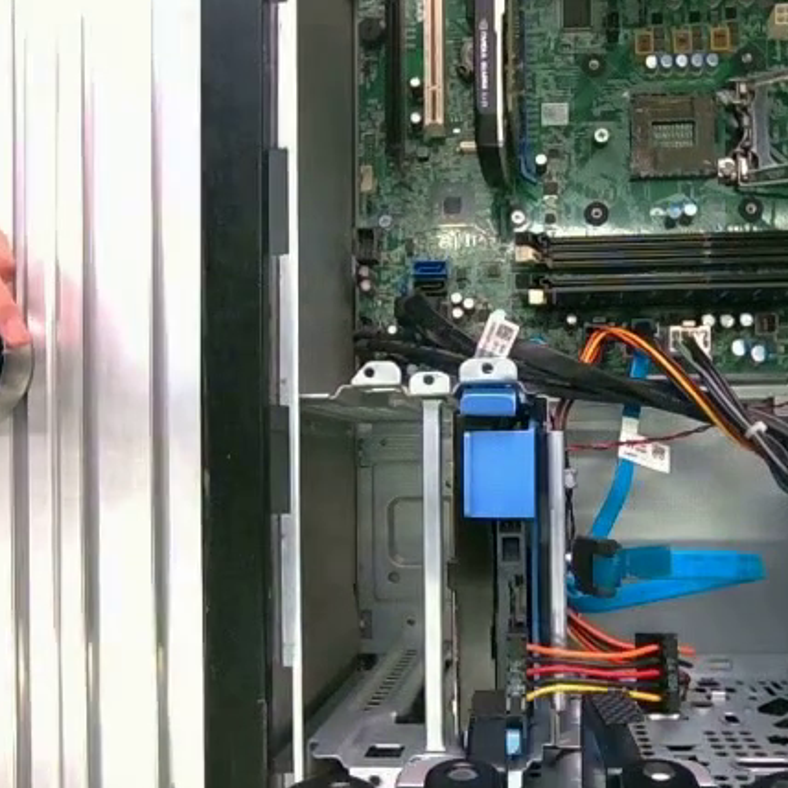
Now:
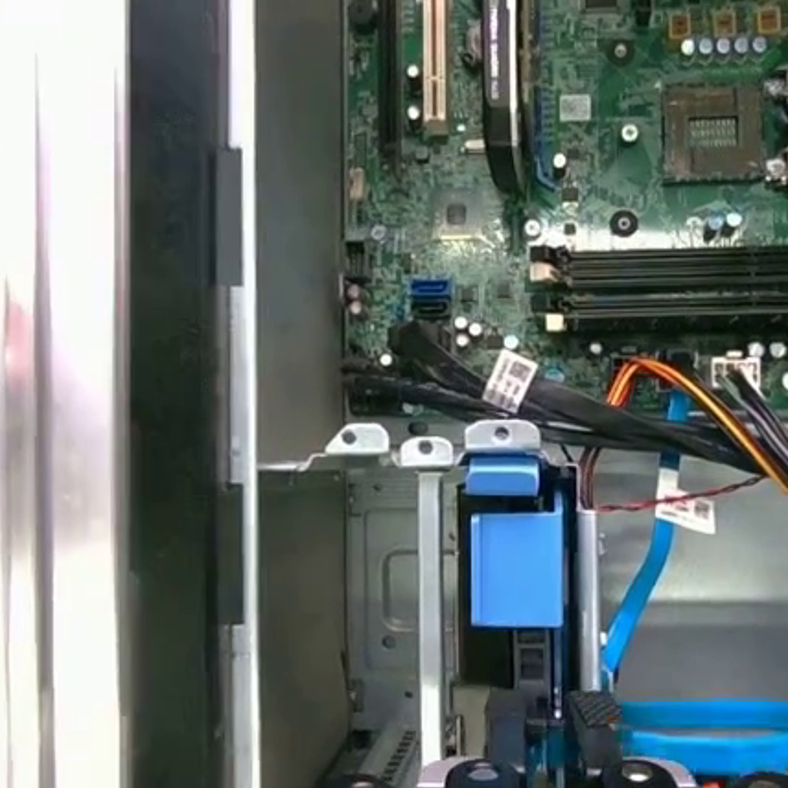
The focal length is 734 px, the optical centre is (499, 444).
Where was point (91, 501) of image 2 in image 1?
[131, 457]
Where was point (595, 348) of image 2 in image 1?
[571, 320]
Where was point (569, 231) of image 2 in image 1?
[549, 219]
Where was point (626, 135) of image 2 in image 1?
[599, 137]
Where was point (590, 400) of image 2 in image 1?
[565, 358]
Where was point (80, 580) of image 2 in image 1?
[121, 527]
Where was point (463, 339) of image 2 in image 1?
[458, 312]
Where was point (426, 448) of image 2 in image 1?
[429, 380]
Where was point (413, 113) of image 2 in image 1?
[415, 117]
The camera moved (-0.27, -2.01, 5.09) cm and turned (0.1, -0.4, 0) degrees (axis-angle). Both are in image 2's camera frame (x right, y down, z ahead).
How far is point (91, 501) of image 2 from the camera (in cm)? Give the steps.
In image 1: (131, 457)
Lens distortion: small
With the camera's turn undone = (131, 457) rotated by (-0.1, 0.4, 0) degrees = (137, 458)
Parallax in x = 137 - 91 = 46 px
Pixels from centre = 137 - 499 = -362 px
Depth = (focal length × move right - pixels from centre × move ahead) / parallax = (734 × (-0.27) - (-362) × 5.09) / 46 = (-198.18 - (-1842.58)) / 46 = 1644.4 / 46 = 35.7 cm
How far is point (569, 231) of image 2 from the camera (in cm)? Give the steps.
In image 1: (549, 219)
Lens distortion: small
With the camera's turn undone = (549, 219) rotated by (-0.1, 0.4, 0) degrees = (554, 220)
Parallax in x = 554 - 569 = -15 px
Pixels from centre = 554 - 499 = 55 px
Depth = (focal length × move right - pixels from centre × move ahead) / parallax = (734 × (-0.27) - 55 × 5.09) / (-15) = (-198.18 - 279.95) / (-15) = -478.13 / (-15) = 31.9 cm
